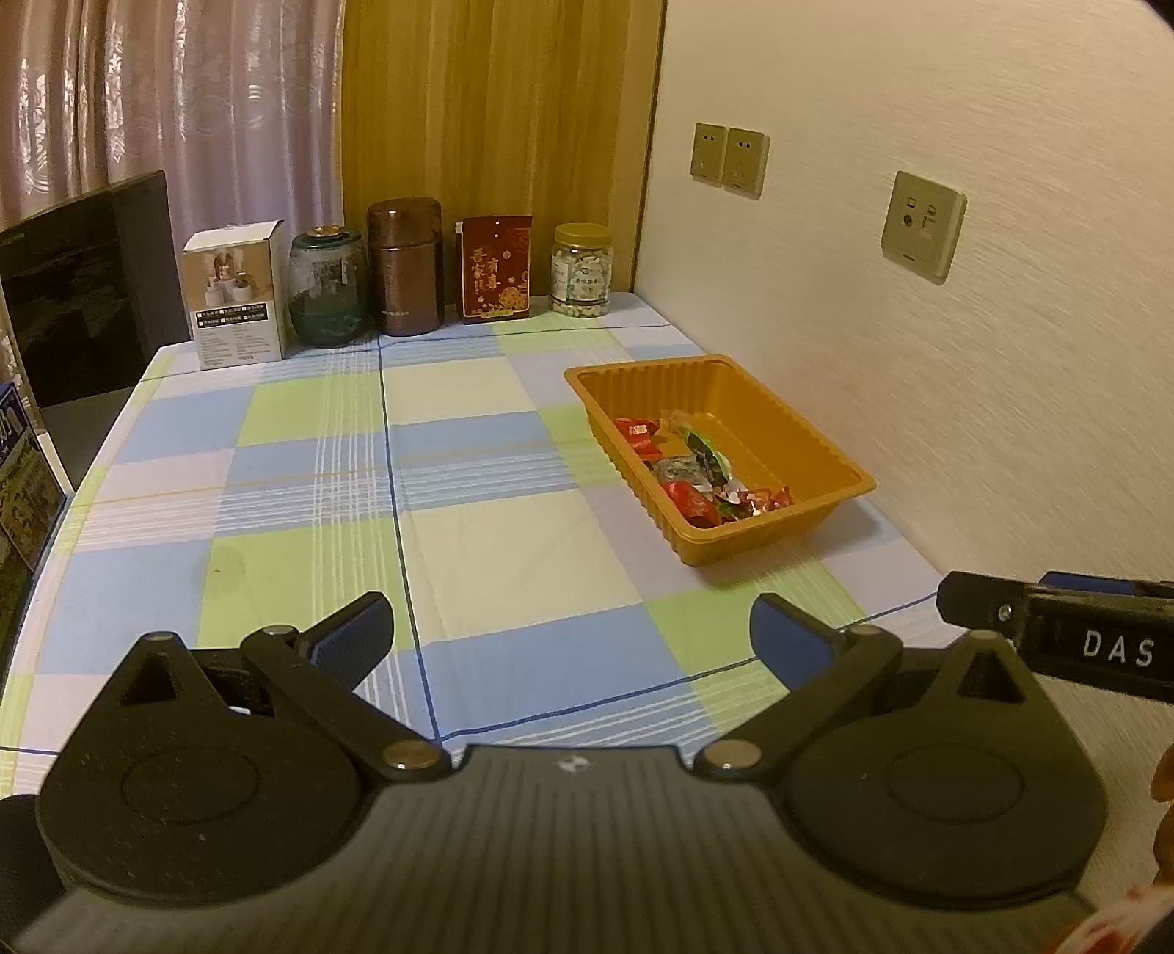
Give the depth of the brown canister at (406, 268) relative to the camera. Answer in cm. 71.6 centimetres
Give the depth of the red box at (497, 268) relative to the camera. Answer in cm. 76.9 centimetres
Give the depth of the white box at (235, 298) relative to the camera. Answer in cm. 61.4 centimetres
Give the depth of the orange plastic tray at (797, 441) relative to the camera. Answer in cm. 52.3 centimetres
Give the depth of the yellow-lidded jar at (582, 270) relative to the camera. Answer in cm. 81.1 centimetres
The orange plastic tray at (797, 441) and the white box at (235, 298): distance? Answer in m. 0.712 metres
